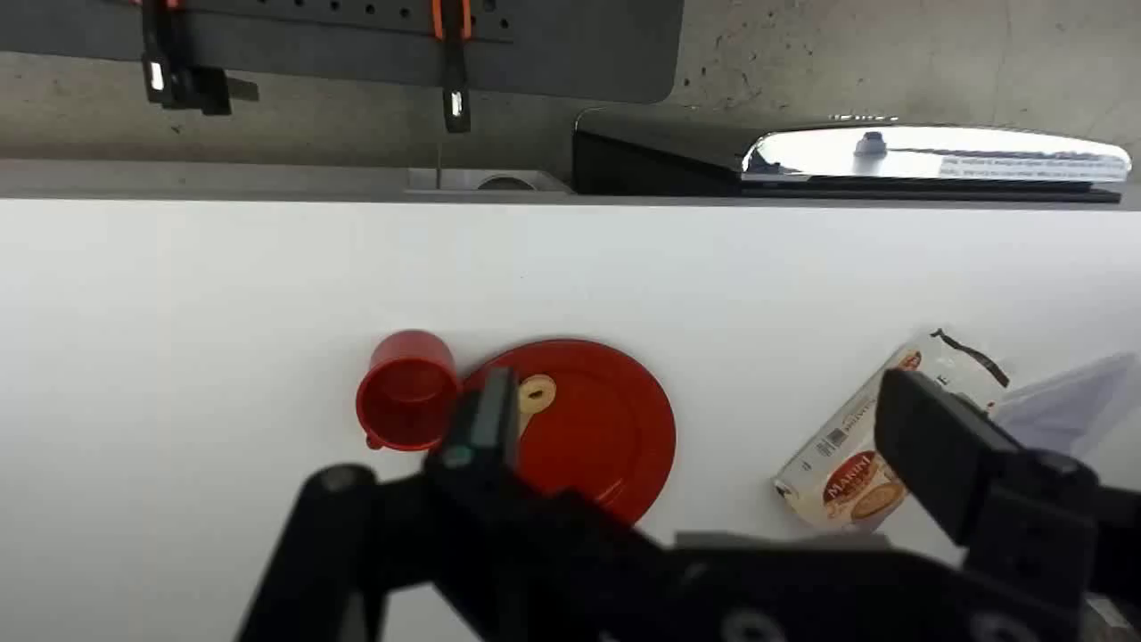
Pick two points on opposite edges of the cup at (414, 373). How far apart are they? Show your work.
True span ≈ 10.8 cm
Opposite edges: (389, 447), (429, 332)
Span in pixels = √((429 − 389)² + (447 − 332)²) = 122 px
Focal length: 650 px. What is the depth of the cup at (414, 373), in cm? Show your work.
Depth = focal length × true span / span in pixels = 650 × 10.8 / 122 = 57.5 cm
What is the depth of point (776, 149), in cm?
66.1
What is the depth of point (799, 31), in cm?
140.8
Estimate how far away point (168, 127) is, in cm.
126.0
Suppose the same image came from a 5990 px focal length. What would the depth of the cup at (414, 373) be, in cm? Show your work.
Depth = focal length × true span / span in pixels = 5990 × 10.8 / 122 = 530.3 cm
